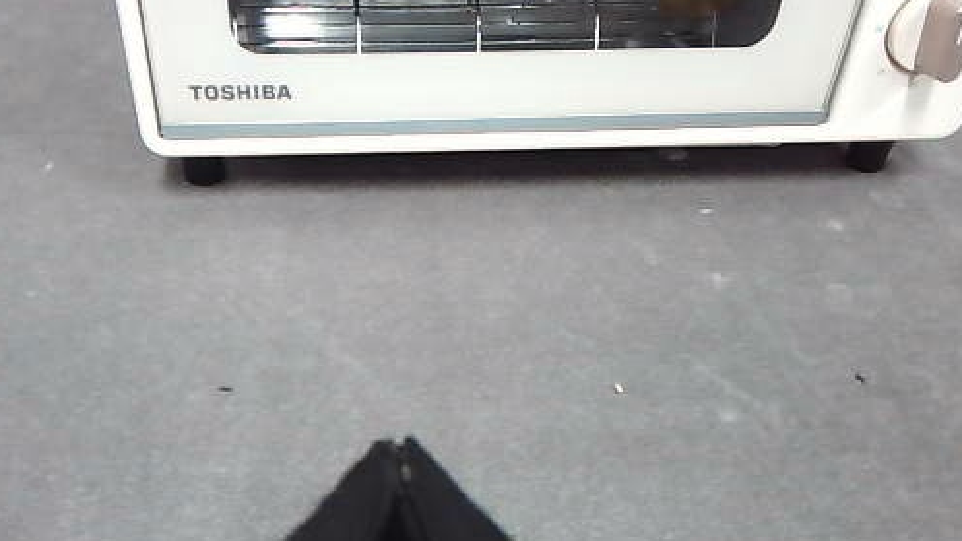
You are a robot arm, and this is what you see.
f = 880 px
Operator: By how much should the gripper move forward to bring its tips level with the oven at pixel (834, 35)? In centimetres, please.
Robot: 27.9 centimetres from the fingertips.
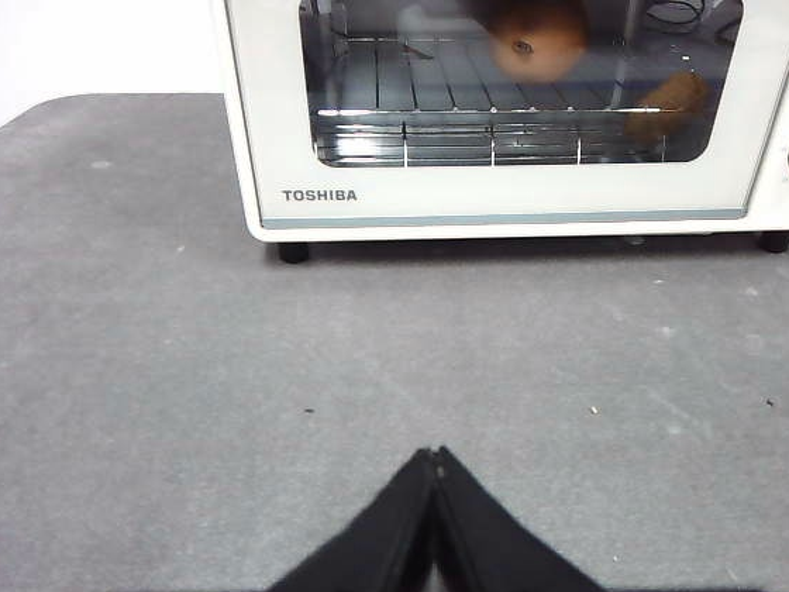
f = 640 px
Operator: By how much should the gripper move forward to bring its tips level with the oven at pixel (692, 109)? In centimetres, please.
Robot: 27.5 centimetres from the fingertips.
